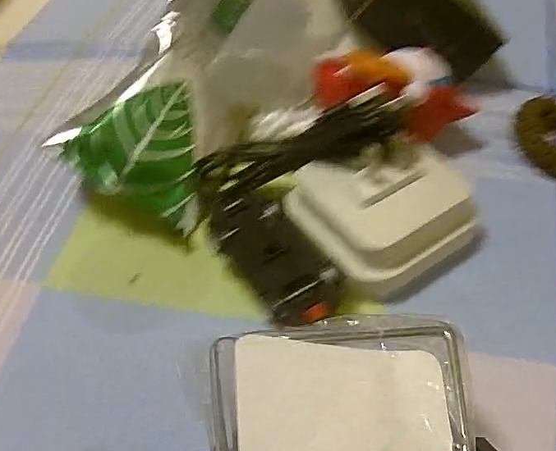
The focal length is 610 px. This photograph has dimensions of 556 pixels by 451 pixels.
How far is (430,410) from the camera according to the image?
120 mm

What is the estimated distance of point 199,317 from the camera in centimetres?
24.3

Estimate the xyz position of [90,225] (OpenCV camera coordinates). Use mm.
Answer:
(-89, -2, 282)

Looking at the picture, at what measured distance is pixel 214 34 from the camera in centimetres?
30.2

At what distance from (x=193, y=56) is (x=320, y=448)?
0.220 metres

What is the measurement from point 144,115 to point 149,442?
0.144m

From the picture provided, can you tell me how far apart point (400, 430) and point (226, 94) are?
0.206 meters

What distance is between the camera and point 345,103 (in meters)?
0.253

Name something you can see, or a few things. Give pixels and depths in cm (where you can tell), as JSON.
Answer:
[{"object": "black cable", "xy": [274, 158]}, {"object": "clear packet", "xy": [346, 449]}, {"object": "white case", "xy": [390, 220], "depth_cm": 23.0}]

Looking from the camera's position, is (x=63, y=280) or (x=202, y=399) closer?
(x=202, y=399)

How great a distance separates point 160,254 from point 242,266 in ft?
0.150

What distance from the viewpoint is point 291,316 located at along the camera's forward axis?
22.9cm

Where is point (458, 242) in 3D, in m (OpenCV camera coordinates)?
(0.073, 0.006, 0.240)

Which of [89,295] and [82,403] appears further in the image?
[89,295]

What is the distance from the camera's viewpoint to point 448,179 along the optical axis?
240 mm

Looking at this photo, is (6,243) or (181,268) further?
(6,243)

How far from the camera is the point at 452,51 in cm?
30.1

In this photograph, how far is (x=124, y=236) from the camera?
275mm
